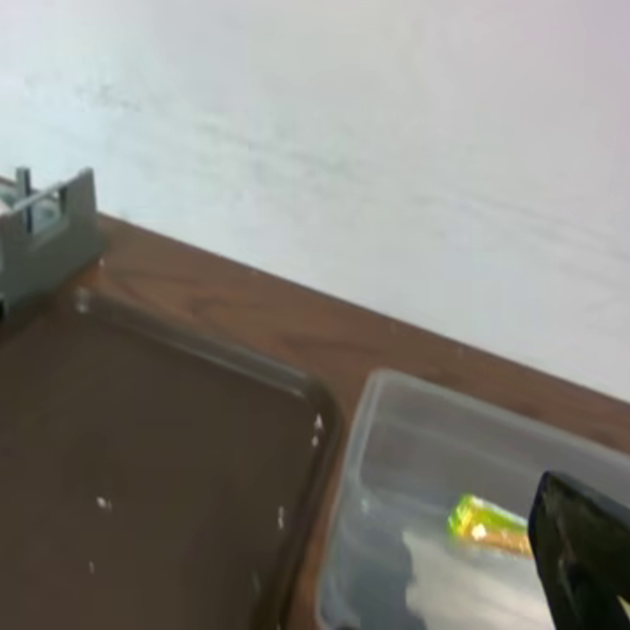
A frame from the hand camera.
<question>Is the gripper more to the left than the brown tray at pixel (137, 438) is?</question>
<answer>No.</answer>
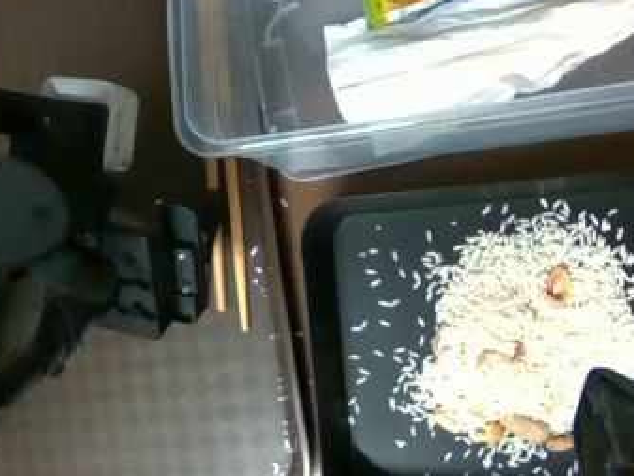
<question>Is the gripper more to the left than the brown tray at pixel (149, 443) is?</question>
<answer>No.</answer>
